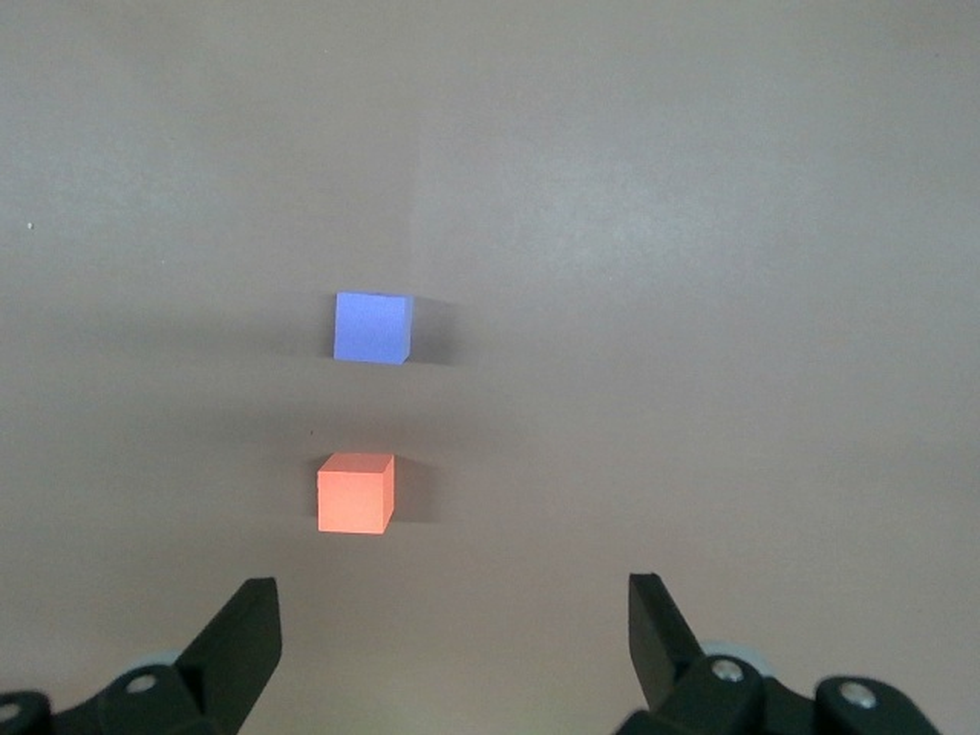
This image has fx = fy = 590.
Is the width of the blue block seen at [372, 333] larger than 0.2 m?
=> Nope.
Should the orange block seen at [356, 483] go down or up in the frame in order to reach the blue block seen at [372, 333]?
=> Up.
